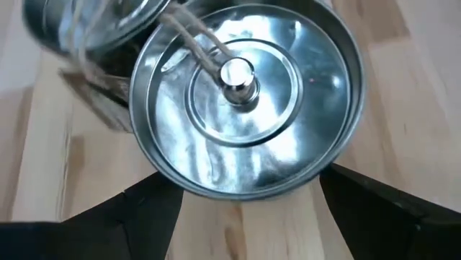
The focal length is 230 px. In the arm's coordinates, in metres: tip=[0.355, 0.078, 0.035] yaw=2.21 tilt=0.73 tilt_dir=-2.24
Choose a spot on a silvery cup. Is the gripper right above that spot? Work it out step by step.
Silvery cup: pixel (241, 97)
Spot straight below the gripper: (258, 170)
Error right in the image ≈ -0.003 m
Error up in the image ≈ 0.023 m
Image right, in the arm's axes = (cos(yaw), sin(yaw)) = (cos(2.21), sin(2.21)) = (-0.597, 0.803)
Image up, in the arm's axes = (-sin(yaw), cos(yaw)) = (-0.803, -0.597)
Move = error right × image right + error up × image up = -0.003 × (-0.597, 0.803) + 0.023 × (-0.803, -0.597) = (-0.017, -0.016) m
Goal = tip + move = (0.355, 0.078) + (-0.017, -0.016) = (0.338, 0.062) m
Length of the move = √((-0.017)² + (-0.016)²) = 0.023 m
Lined up (within 0.02 m)? 0.023 ≥ 0.02, so no
